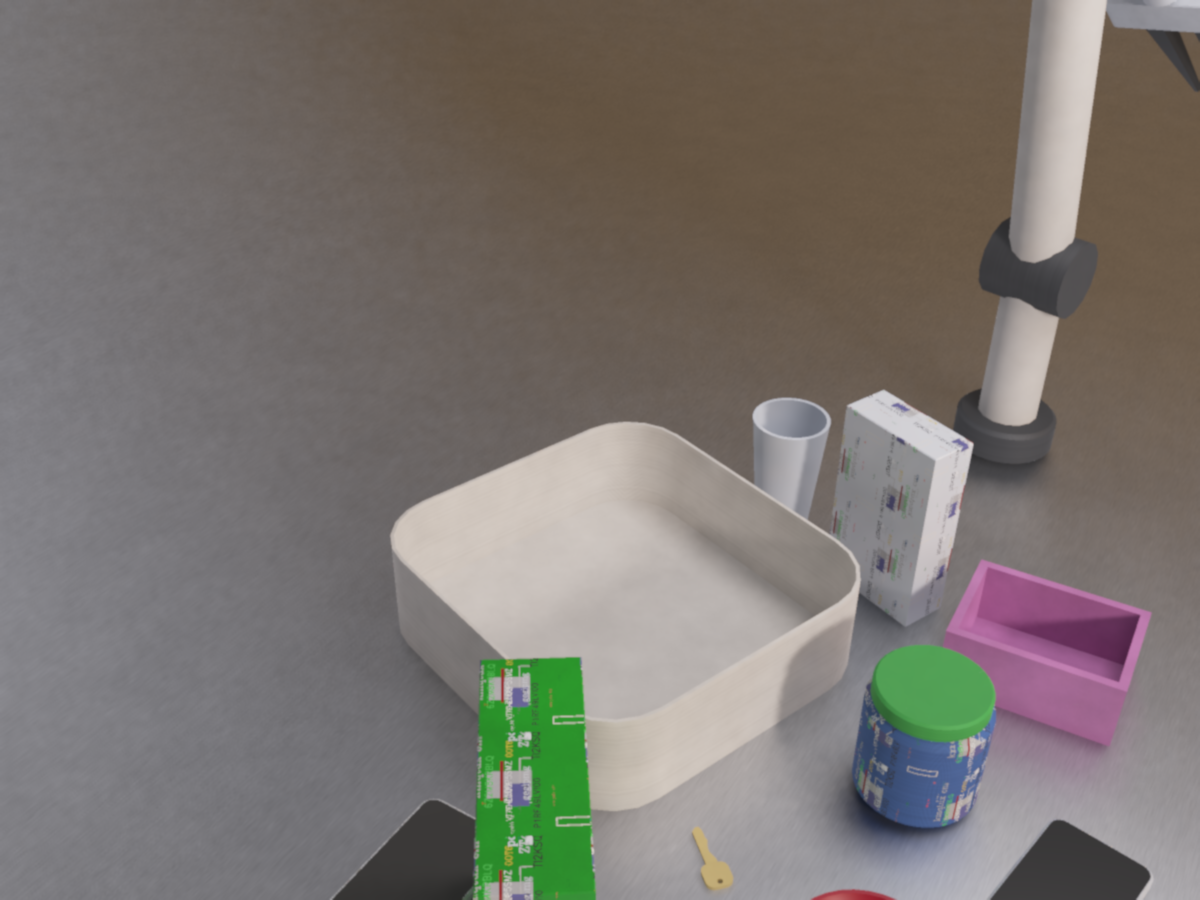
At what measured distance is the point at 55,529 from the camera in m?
1.206

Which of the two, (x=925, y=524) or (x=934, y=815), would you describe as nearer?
(x=934, y=815)

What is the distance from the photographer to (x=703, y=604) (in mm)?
1124

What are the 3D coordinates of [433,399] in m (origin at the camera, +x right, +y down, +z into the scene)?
(-0.174, -0.053, 1.395)

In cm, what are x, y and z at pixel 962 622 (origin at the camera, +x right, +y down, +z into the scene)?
(28.2, 13.4, 103.8)

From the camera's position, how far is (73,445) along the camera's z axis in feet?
4.324

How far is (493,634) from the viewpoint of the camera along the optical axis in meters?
1.091

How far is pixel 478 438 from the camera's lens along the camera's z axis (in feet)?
4.379

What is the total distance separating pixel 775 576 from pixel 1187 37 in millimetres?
1832

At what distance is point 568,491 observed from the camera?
3.954 feet

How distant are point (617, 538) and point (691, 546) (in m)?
0.067

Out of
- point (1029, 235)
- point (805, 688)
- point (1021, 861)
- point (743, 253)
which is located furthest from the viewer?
point (743, 253)

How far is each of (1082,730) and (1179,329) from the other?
705 mm

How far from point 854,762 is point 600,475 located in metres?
0.378

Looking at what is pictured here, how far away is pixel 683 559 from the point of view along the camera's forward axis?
3.851 ft

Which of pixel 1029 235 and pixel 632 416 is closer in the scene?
pixel 1029 235

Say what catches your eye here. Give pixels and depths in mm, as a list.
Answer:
- jar (924, 736): 884 mm
- box (899, 502): 1062 mm

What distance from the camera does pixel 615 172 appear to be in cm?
190.3
